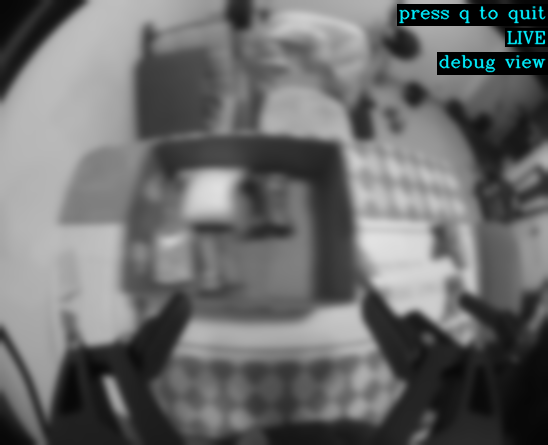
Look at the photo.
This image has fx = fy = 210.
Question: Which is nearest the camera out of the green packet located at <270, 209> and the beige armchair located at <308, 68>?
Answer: The green packet.

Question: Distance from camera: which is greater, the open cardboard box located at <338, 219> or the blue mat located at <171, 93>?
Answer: The blue mat.

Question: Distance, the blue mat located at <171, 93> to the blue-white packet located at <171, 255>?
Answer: Roughly 70 cm.

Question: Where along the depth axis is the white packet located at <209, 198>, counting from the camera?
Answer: Roughly 32 cm.

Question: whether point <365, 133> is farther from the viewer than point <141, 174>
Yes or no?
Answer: Yes.

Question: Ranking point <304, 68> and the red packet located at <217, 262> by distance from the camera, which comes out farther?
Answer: Point <304, 68>.

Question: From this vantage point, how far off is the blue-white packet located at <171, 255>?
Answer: Roughly 31 cm.

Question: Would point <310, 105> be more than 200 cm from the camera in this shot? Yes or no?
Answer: No.

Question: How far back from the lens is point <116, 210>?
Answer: Roughly 36 cm.

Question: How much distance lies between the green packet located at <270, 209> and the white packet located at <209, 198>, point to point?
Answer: Roughly 10 cm.

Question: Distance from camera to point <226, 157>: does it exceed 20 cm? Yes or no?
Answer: Yes.

